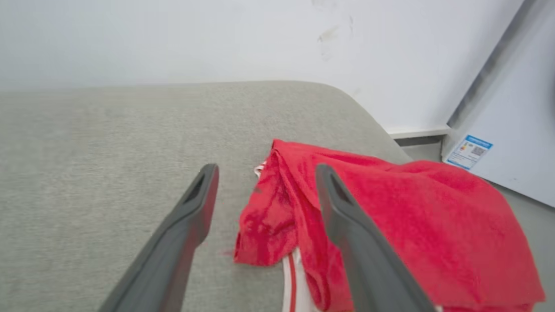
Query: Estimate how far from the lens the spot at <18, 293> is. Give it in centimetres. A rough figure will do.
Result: around 13 cm
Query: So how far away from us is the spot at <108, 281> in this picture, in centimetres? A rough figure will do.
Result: around 14 cm
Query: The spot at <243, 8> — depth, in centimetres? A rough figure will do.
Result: around 48 cm
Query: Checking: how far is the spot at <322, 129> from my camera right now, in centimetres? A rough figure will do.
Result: around 30 cm
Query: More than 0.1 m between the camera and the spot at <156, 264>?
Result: no
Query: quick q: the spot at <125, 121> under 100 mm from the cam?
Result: no
